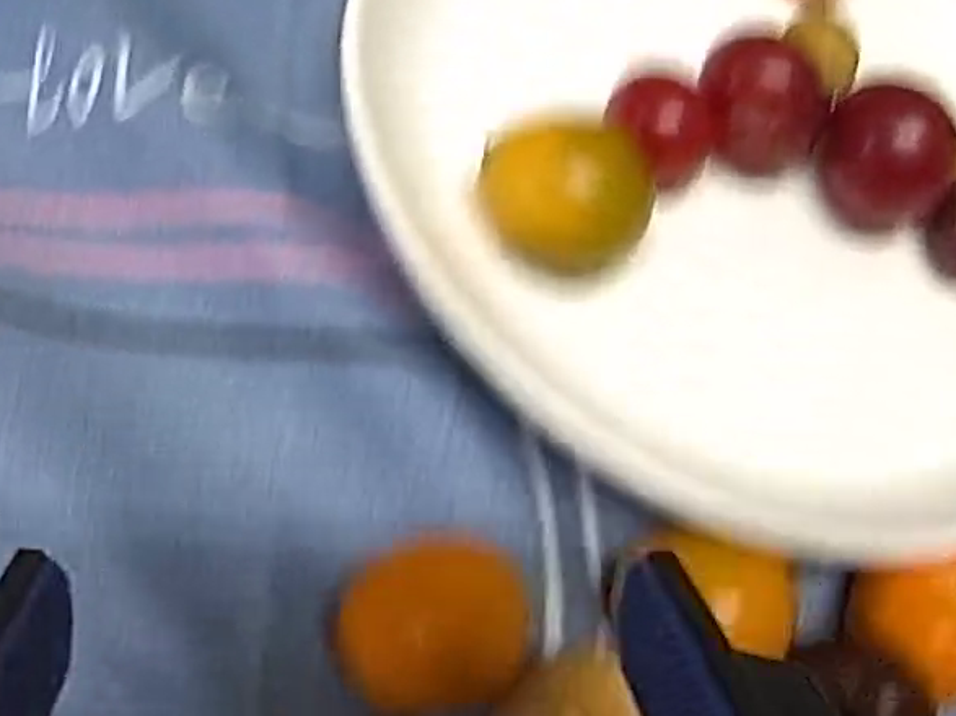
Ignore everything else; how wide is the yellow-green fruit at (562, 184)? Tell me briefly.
For the yellow-green fruit at (562, 184), the width is 42 millimetres.
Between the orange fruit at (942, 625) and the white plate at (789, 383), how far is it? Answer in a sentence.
The white plate at (789, 383) and the orange fruit at (942, 625) sit about 75 millimetres from each other.
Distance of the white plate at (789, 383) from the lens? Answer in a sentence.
The distance between the lens and the white plate at (789, 383) is 238 millimetres.
